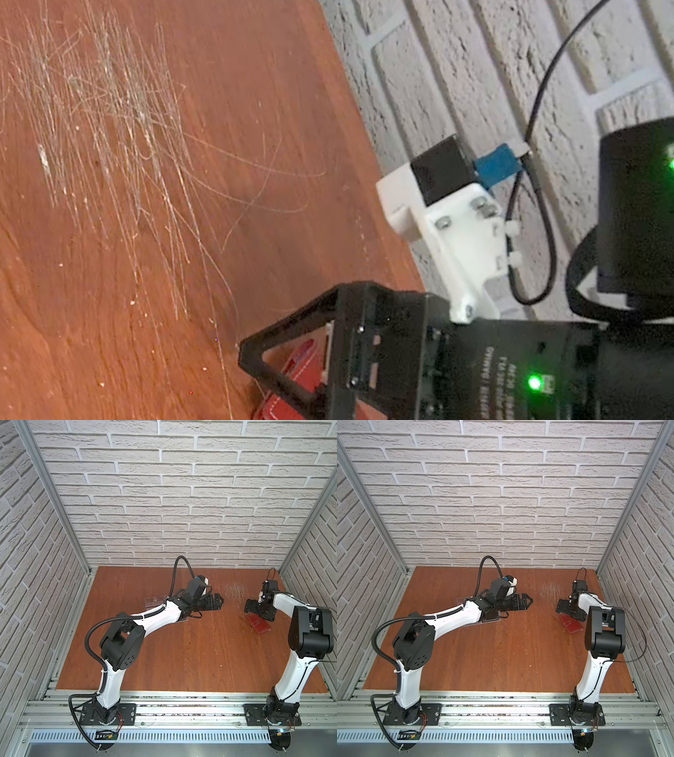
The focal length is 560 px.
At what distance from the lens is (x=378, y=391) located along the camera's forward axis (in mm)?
262

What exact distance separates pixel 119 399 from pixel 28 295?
0.065 metres

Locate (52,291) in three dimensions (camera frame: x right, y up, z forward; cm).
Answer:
(-13.3, -3.4, 24.0)

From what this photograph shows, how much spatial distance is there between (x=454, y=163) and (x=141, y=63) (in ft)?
0.634

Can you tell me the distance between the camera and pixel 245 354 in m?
0.300

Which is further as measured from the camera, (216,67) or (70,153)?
(216,67)

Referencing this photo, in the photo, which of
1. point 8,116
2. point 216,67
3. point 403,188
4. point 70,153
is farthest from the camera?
point 216,67

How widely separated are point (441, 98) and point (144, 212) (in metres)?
0.353

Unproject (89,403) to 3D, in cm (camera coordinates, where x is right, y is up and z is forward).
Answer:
(-11.3, -8.3, 23.3)

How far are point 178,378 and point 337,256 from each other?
19.3cm

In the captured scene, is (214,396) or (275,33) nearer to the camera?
(214,396)

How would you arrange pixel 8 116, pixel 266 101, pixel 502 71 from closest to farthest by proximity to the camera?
pixel 8 116 < pixel 266 101 < pixel 502 71

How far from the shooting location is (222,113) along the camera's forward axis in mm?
402

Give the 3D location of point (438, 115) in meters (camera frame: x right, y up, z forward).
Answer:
(0.083, 0.075, 0.591)

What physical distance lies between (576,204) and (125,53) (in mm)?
379

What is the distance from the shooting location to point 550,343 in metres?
0.263

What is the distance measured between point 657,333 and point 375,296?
0.103 m

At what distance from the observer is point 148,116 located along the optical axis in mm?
341

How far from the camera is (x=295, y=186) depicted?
441 millimetres

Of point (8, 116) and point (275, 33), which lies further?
point (275, 33)

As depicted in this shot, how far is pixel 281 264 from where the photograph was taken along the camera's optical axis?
1.283ft

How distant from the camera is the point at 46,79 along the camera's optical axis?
28.8 cm

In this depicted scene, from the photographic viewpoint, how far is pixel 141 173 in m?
0.318
